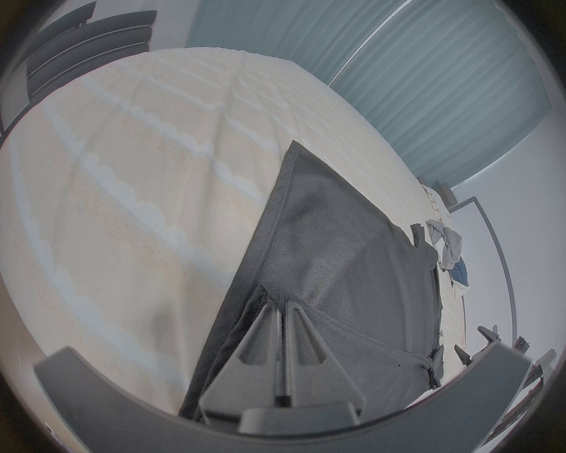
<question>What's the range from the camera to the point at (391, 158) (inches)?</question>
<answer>The point at (391, 158) sits about 26.1 inches away.</answer>
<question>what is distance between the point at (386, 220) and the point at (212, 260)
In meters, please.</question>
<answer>Straight line: 0.286 meters.</answer>
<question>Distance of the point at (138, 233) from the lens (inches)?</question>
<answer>Roughly 3.1 inches from the viewpoint.</answer>
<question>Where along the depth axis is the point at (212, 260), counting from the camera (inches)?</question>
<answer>Around 4.0 inches.</answer>
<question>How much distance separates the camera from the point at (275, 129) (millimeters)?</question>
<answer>205 millimeters or so.</answer>
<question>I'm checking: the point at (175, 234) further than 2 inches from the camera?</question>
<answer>Yep</answer>
